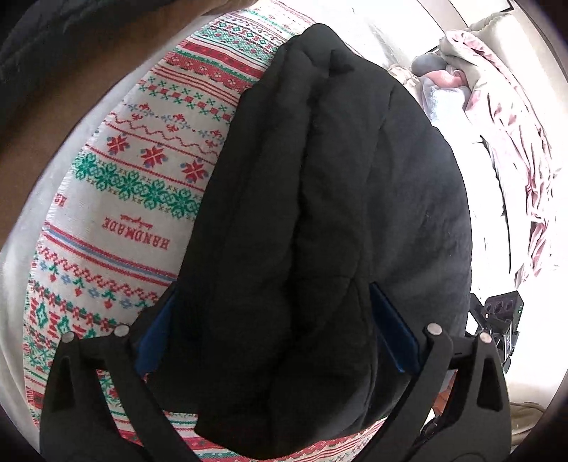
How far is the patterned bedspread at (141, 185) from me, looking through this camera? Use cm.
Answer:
Maybe 10.2 centimetres.
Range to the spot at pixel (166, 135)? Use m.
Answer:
It's about 0.114 metres away.
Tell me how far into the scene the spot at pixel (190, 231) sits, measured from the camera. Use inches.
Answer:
The depth is 4.4 inches.
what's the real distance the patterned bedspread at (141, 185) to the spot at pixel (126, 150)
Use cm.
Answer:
Best guess: 2.5 centimetres.
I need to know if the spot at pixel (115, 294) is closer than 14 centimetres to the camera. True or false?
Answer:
True
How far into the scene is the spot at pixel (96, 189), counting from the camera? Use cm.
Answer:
8.7 centimetres.
